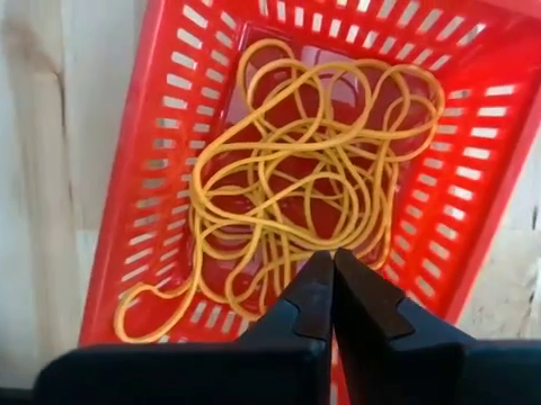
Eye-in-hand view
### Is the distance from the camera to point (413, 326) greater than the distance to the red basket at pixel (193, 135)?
Nope.

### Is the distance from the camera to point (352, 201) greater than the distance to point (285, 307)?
Yep.

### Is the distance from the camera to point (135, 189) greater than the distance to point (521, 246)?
Nope.

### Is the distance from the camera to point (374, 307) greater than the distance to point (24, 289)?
Nope.

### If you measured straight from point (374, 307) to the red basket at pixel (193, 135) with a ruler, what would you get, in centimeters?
Approximately 10.2cm.

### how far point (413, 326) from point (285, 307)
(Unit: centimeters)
Approximately 2.3cm.

